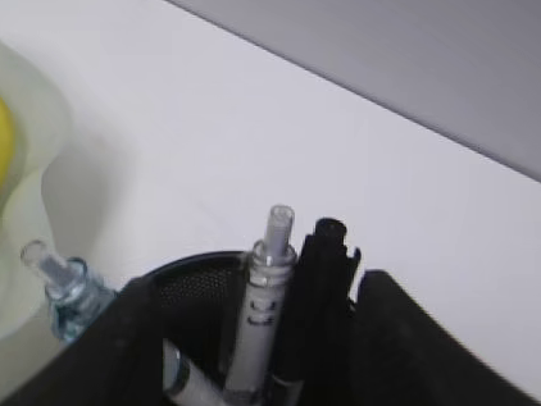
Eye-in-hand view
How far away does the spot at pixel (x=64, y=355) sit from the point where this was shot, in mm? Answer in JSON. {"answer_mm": 88}
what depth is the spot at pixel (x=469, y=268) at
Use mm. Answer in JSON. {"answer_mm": 264}
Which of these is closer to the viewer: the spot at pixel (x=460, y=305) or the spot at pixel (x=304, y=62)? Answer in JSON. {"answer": "spot at pixel (x=460, y=305)"}
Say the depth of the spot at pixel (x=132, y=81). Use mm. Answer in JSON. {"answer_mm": 301}
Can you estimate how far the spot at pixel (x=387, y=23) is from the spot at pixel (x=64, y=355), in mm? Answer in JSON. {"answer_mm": 206}
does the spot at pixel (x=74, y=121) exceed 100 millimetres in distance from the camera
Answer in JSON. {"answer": true}
